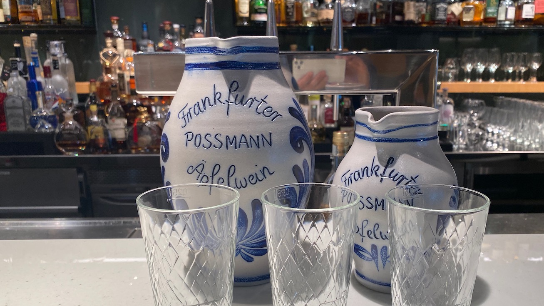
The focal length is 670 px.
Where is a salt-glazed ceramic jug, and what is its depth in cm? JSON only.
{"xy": [237, 134], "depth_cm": 75.2}
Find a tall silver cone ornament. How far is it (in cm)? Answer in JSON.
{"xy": [337, 28], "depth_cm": 100.0}
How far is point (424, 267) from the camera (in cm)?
68.0
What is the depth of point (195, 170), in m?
0.757
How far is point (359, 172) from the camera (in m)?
0.756
